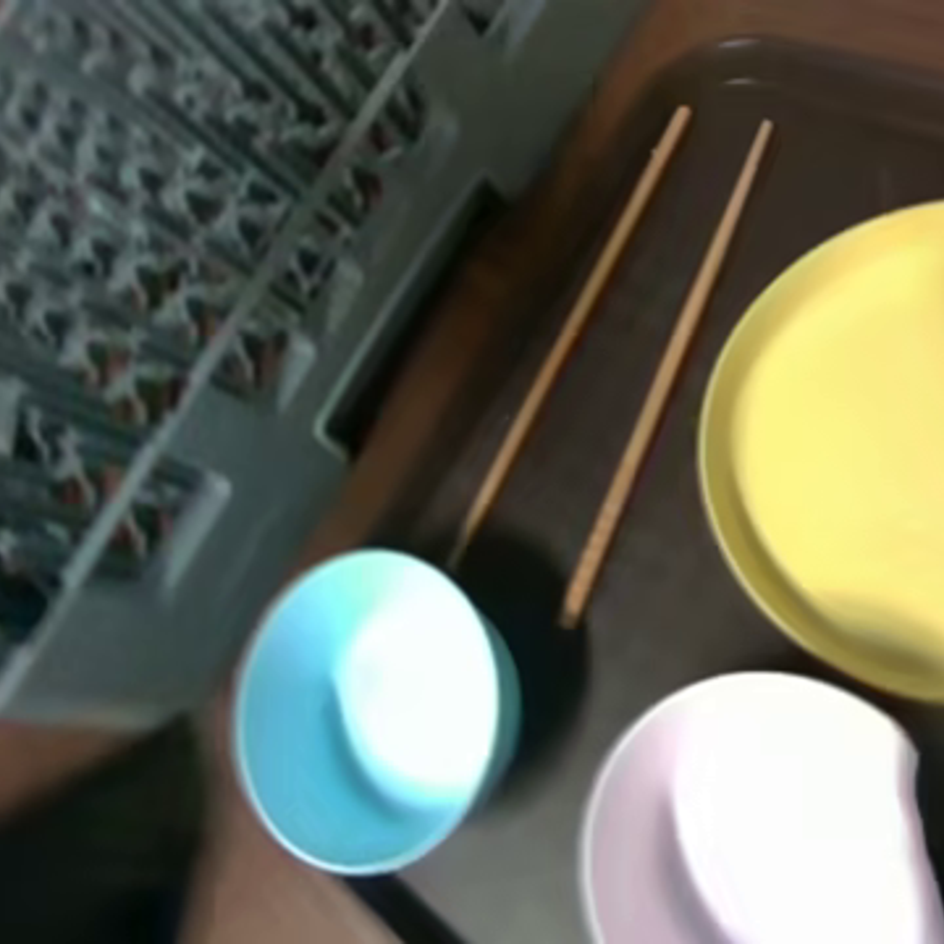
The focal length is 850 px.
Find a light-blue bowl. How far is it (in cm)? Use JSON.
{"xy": [378, 690], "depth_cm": 37.5}
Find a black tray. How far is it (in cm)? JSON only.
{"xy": [892, 140], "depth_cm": 35.6}
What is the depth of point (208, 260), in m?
0.48
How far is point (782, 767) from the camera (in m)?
0.29
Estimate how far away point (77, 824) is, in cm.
7.2
